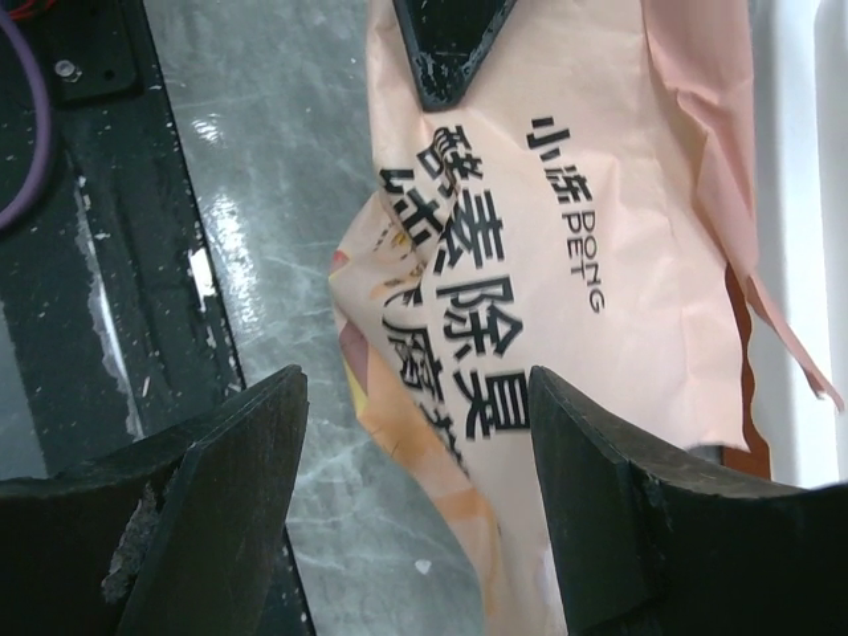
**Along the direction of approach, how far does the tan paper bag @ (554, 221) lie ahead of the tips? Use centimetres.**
4.3

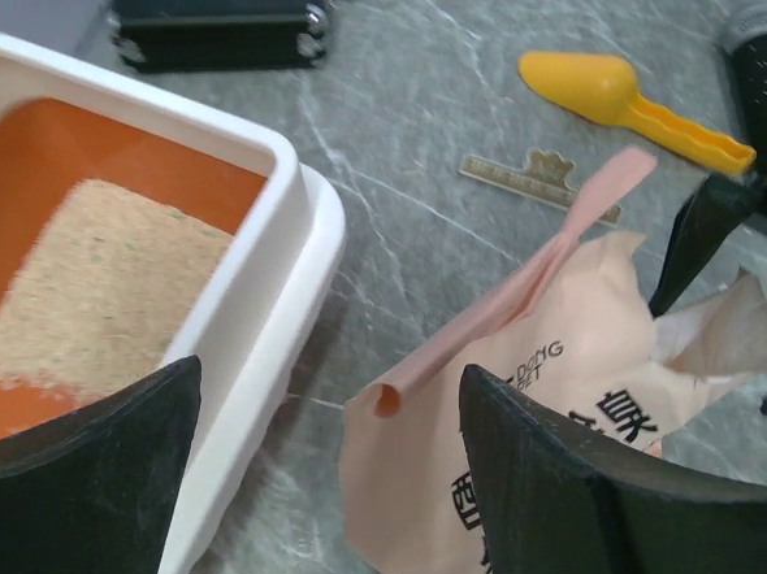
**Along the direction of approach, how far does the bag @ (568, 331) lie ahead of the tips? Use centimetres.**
5.9

